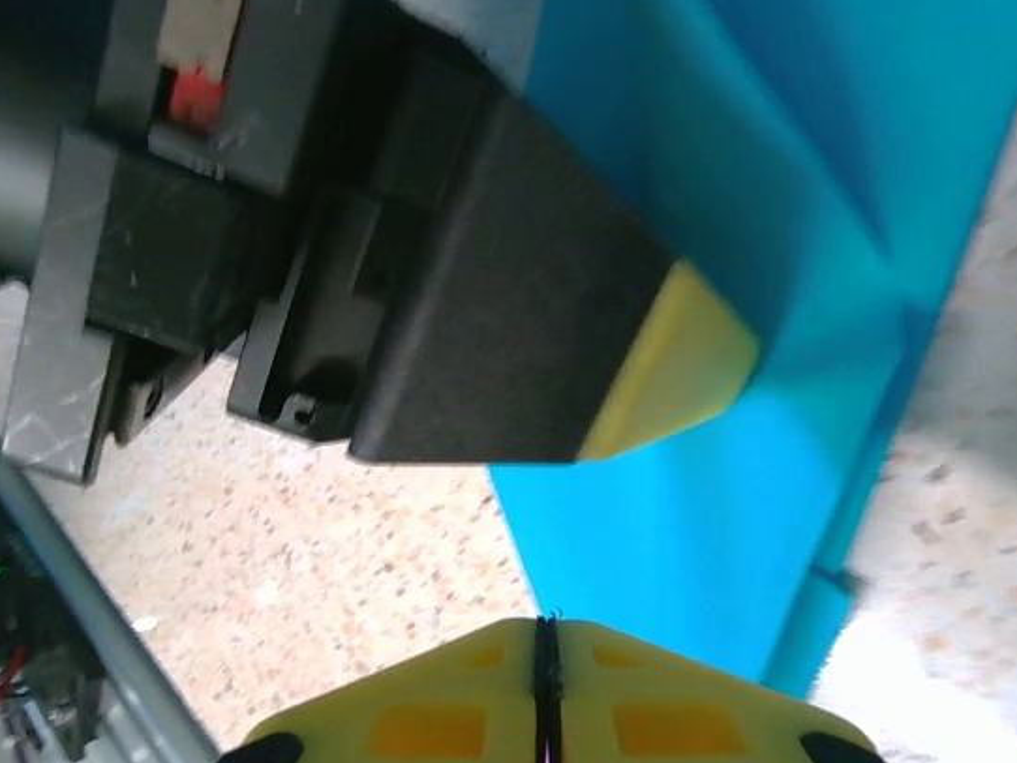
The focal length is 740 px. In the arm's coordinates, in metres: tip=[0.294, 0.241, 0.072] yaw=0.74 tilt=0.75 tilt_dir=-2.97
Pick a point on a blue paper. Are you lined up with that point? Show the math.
Blue paper: at (800, 120)
Going straight down, the gripper lands at: (750, 536)
Gap right in the picture: about 0.009 m
Gap up in the picture: about 0.077 m
Picture right, in the arm's axes = (cos(yaw), sin(yaw)) = (cos(0.74), sin(0.74)) = (0.738, 0.674)
Picture up, in the arm's axes = (-sin(yaw), cos(yaw)) = (-0.674, 0.738)
Move = gap right * picture right + gap up * picture up = 0.009 * (0.738, 0.674) + 0.077 * (-0.674, 0.738) = (-0.045, 0.063) m
Goal = tip + move = (0.294, 0.241) + (-0.045, 0.063) = (0.249, 0.304) m
Length of the move = sqrt((-0.045)^2 + 0.063^2) = 0.077 m
Lined up (within 0.02 m)? 0.077 >= 0.02, so no
